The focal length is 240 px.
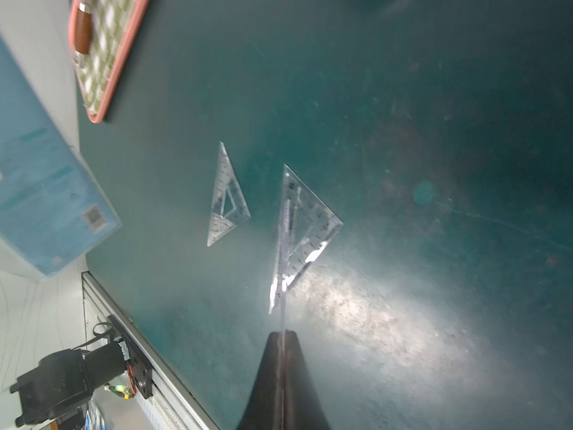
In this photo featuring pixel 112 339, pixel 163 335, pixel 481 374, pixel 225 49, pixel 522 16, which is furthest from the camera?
pixel 112 339

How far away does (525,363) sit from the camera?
0.459ft

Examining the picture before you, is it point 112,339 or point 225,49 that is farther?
point 112,339

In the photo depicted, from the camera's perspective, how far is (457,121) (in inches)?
5.77

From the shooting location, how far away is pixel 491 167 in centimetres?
14.0

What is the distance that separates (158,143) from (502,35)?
14.79 inches

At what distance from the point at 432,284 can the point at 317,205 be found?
0.095 m

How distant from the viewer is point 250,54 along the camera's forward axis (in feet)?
0.764

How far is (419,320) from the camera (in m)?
0.168

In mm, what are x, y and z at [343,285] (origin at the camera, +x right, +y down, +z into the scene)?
(46, 53, 198)

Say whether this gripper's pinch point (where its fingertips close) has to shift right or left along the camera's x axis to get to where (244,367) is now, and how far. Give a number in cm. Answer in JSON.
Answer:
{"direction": "left", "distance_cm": 4.5}

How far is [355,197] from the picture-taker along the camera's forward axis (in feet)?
0.609

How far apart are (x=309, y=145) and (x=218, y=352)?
0.867 feet

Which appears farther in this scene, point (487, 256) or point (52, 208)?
point (52, 208)

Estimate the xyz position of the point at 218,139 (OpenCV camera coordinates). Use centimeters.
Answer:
(-7.7, -8.1, 27.0)

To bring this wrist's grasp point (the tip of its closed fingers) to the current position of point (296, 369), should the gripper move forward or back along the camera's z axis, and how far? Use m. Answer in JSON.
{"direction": "back", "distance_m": 0.021}

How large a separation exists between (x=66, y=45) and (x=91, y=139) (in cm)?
20.9

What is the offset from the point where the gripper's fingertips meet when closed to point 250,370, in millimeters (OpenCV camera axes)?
(-38, 116, 179)

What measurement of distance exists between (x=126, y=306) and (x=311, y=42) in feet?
1.776

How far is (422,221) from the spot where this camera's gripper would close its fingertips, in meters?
0.122

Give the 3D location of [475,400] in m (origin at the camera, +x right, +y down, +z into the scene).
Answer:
(0.115, 0.106, 0.155)

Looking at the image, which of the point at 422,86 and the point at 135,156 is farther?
the point at 135,156

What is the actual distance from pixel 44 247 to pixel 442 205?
0.324m

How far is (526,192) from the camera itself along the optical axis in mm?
133

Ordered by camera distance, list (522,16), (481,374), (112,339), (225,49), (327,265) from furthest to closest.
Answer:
(112,339) → (225,49) → (327,265) → (481,374) → (522,16)

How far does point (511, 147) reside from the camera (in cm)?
13.5

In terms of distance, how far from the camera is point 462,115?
145 mm
